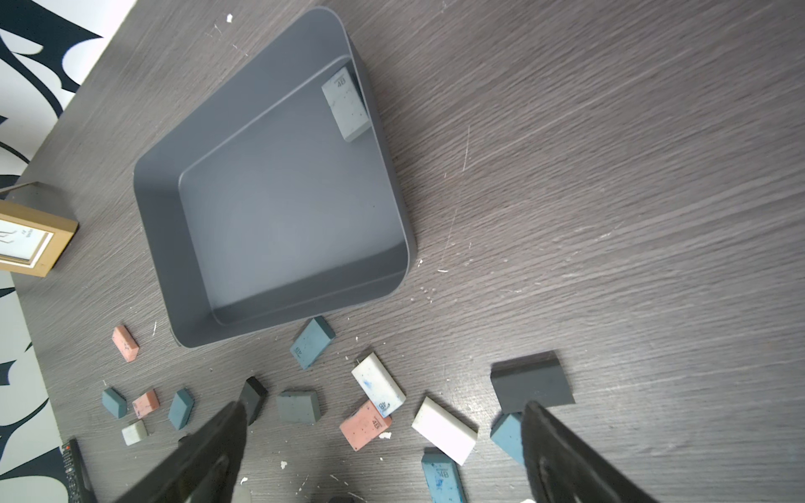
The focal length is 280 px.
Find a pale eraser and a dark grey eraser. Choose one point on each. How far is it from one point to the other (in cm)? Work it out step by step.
Pale eraser: pixel (437, 425), depth ≈ 21.7 cm
Dark grey eraser: pixel (529, 378), depth ≈ 18.7 cm
Difference in the image plane ≈ 7.3 cm
Depth difference = 21.7 − 18.7 = 3.0 cm
Distance = √(difference in the image plane² + depth difference²) = √(7.3² + 3.0²) = 7.9 cm
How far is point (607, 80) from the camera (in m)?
0.161
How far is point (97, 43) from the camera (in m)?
0.392
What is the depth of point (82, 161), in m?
0.430
